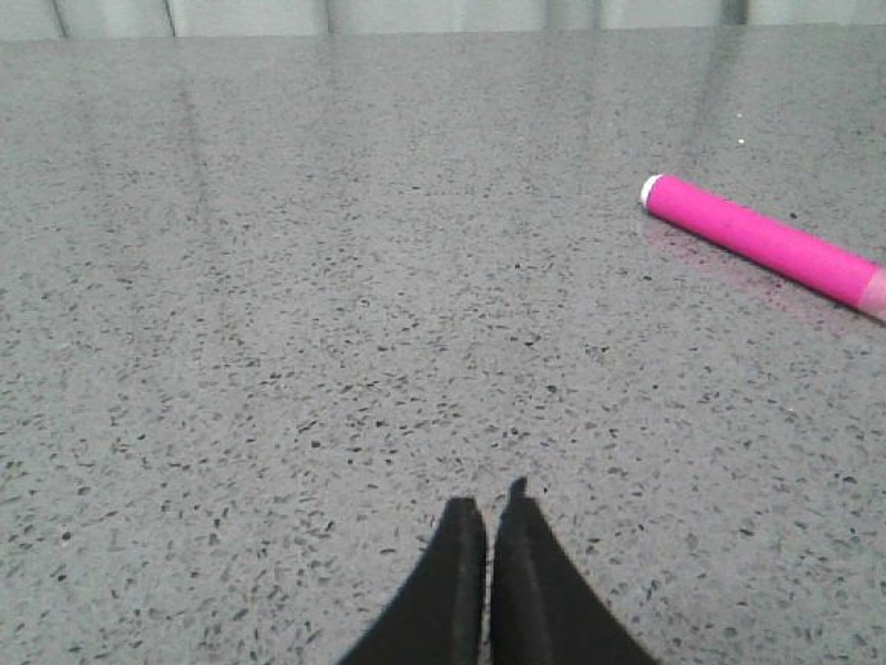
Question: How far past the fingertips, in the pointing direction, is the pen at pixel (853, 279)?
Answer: 0.138 meters

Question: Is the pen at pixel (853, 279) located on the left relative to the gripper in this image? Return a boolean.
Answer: false

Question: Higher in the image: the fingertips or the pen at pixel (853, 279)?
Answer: the pen at pixel (853, 279)

